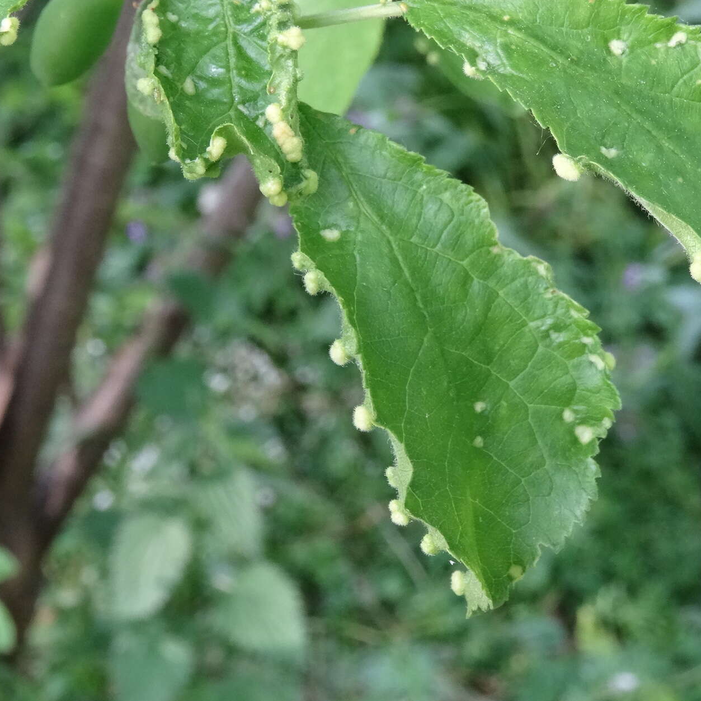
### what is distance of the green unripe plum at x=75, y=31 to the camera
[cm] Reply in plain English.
In this image, the depth of the green unripe plum at x=75, y=31 is roughly 19.8 cm.

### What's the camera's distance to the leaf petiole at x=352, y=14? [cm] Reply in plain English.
From where the picture was taken, the leaf petiole at x=352, y=14 is about 17.7 cm away.

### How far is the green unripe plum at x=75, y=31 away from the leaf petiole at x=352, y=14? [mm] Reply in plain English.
The segment joining the green unripe plum at x=75, y=31 and the leaf petiole at x=352, y=14 has a length of 44 mm.

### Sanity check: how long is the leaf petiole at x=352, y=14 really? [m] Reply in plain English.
The overall length of the leaf petiole at x=352, y=14 works out to 0.014 m.

